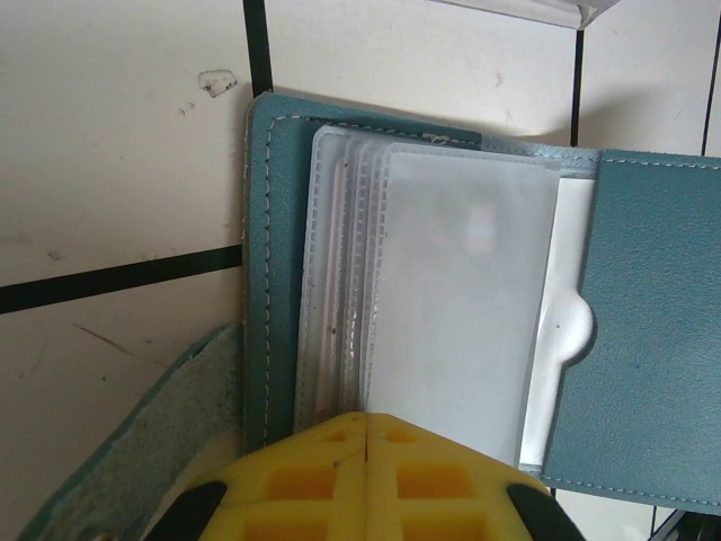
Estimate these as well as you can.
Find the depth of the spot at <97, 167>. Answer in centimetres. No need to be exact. Roughly 7 cm
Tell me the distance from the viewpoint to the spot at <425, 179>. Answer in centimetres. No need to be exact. Roughly 8 cm
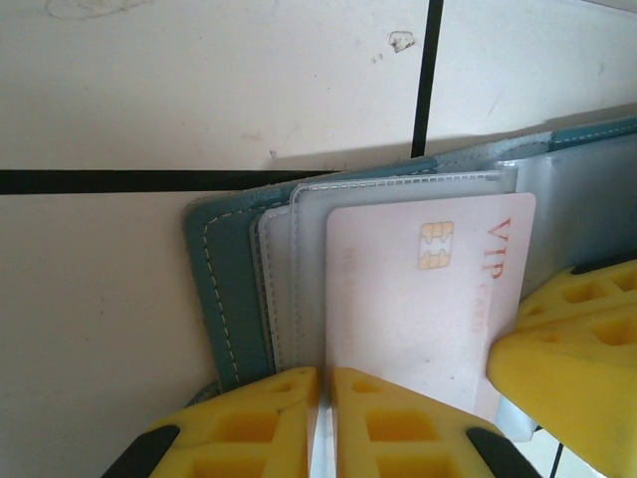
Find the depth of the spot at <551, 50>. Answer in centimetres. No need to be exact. Roughly 10 cm
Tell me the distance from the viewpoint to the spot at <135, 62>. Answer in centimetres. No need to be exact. Roughly 6 cm
